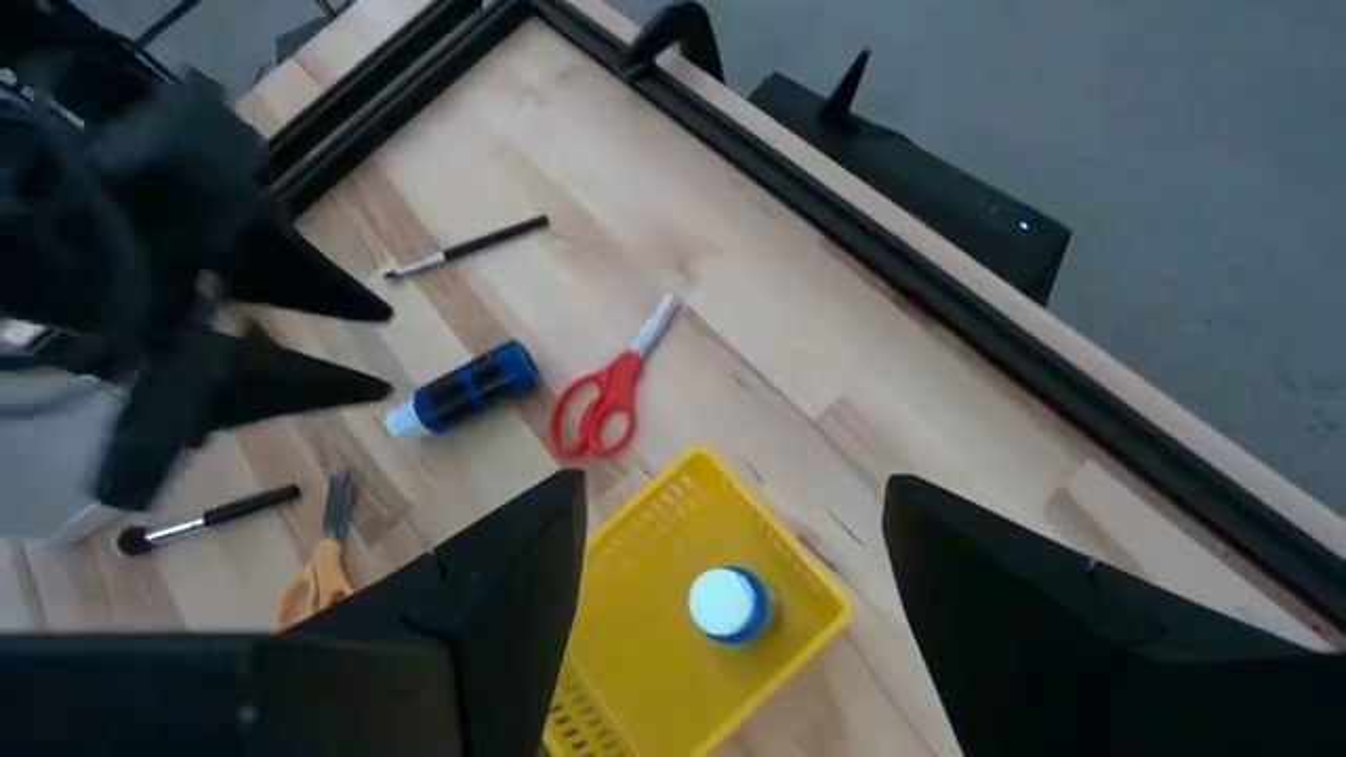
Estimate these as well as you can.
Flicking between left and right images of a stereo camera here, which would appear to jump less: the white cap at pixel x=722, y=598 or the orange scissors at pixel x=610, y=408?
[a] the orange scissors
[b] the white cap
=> [a]
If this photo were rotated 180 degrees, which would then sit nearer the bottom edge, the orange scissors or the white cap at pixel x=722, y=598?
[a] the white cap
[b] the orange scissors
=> [b]
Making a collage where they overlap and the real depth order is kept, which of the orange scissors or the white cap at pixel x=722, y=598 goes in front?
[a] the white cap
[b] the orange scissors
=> [a]
